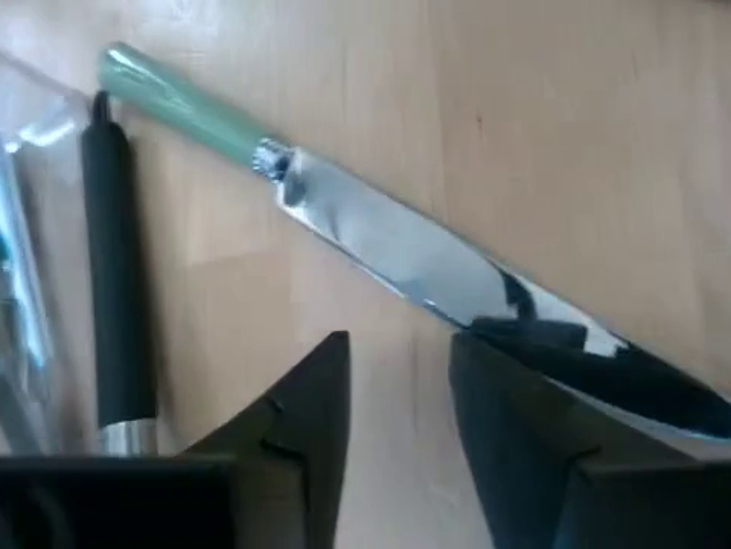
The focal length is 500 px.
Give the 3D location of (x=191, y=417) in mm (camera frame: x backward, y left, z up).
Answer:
(-157, 55, -45)

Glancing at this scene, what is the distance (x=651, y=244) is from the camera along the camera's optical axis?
97 millimetres

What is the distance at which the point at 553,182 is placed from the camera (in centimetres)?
10.8

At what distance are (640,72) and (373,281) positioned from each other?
7.5cm

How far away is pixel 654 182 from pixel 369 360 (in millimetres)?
75

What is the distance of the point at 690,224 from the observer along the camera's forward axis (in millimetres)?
94

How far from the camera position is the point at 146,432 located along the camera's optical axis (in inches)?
5.79

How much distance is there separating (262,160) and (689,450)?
0.406 ft

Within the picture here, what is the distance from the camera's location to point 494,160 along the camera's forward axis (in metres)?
0.12

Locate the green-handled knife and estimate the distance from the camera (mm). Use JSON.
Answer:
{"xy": [378, 252], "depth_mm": 125}

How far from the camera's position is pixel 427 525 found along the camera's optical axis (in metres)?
0.11

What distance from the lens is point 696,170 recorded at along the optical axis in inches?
3.72

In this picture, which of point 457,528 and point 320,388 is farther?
point 457,528

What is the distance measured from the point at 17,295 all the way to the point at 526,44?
0.693ft

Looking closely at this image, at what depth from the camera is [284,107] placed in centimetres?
15.2

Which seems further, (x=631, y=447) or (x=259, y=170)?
(x=259, y=170)

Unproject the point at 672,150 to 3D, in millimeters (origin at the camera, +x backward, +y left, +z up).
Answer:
(-97, -60, 24)

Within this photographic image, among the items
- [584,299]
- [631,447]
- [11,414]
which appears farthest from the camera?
[11,414]
